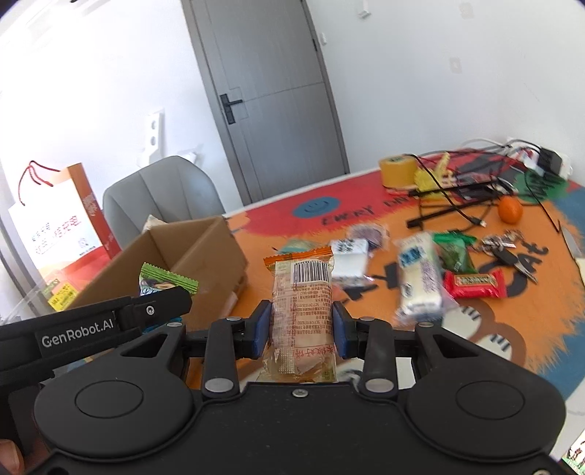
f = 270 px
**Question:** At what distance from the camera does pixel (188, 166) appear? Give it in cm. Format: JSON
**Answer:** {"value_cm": 96.5}

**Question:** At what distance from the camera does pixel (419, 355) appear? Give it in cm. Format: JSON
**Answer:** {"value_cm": 7.7}

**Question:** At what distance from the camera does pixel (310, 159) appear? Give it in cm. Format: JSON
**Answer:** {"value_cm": 196.4}

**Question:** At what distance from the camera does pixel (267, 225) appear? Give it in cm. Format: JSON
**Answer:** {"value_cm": 50.2}

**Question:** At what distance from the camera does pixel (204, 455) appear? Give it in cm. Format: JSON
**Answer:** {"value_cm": 3.5}

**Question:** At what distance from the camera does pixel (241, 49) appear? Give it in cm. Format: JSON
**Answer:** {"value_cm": 150.3}

